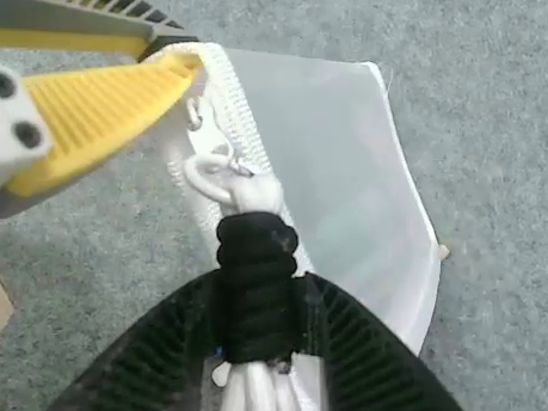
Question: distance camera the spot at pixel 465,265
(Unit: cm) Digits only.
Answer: 34.2

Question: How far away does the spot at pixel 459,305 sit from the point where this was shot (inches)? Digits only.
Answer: 13.3

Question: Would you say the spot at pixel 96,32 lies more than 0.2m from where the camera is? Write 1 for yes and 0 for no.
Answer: 0

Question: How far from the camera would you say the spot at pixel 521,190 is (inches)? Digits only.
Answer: 14.0

